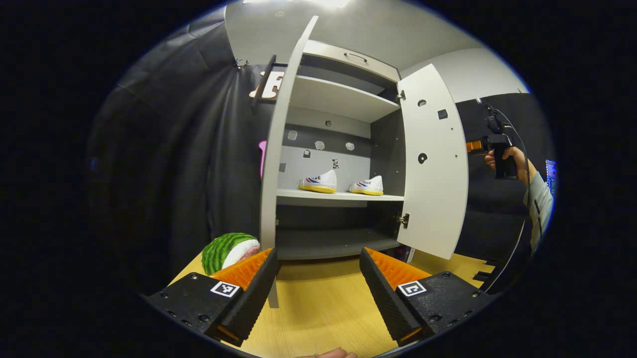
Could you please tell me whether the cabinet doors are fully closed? No, the cabinet doors are open.
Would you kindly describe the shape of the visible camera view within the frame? The view is roughly circular, as from a fisheye lens.
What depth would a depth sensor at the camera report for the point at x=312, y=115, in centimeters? That's 69.4 cm.
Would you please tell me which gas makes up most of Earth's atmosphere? Nitrogen makes up most of Earth's atmosphere.
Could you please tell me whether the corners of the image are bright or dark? The corners of the image are dark.
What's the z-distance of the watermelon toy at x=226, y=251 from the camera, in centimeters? 37.0 cm from the camera.
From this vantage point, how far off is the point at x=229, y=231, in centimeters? It's about 73.7 cm away.
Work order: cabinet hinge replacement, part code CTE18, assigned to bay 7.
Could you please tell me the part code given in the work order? The part code is CTE18.
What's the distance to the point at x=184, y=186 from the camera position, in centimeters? That's 52.9 cm.
